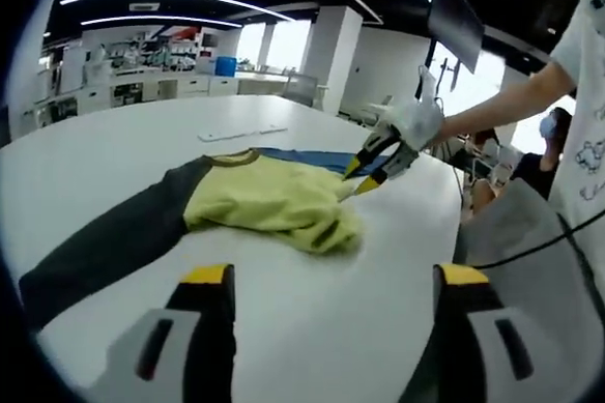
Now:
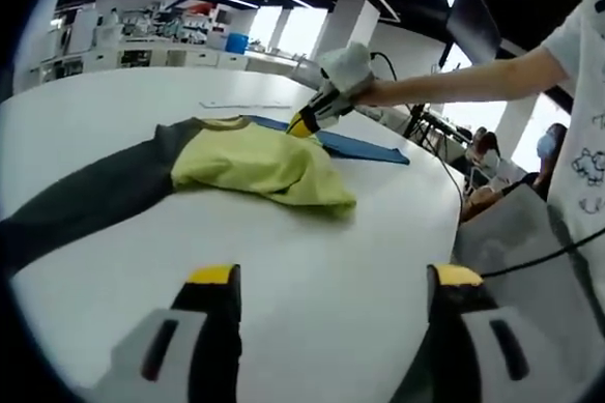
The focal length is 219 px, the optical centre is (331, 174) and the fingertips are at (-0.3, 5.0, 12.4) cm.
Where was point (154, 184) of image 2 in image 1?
[168, 228]
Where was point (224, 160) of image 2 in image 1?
[230, 199]
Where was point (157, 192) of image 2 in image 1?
[171, 236]
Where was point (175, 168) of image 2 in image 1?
[187, 209]
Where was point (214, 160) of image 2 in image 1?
[221, 199]
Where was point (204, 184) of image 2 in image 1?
[215, 223]
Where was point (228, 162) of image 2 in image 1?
[234, 201]
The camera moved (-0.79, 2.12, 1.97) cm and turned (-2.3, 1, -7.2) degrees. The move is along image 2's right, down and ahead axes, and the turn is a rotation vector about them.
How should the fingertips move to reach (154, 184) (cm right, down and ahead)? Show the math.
In image 1: (168, 228)
Lens distortion: too large to triangulate
Estimated depth ~ 19.2 cm
Right of the camera ~ -20.5 cm
Down from the camera ~ 1.2 cm
Offset = (right, down, depth) - fingertips = (-20.5, 1.2, 19.2) - (-0.3, 5.0, 12.4) = (-20.2, -3.8, 6.8) cm
Is that point where the fingertips would close? no
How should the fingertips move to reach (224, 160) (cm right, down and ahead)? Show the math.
In image 1: (230, 199)
Lens distortion: too large to triangulate
Estimated depth ~ 24.5 cm
Right of the camera ~ -13.2 cm
Down from the camera ~ -1.8 cm
Offset = (right, down, depth) - fingertips = (-13.2, -1.8, 24.5) - (-0.3, 5.0, 12.4) = (-12.9, -6.8, 12.1) cm
Is that point where the fingertips would close? no
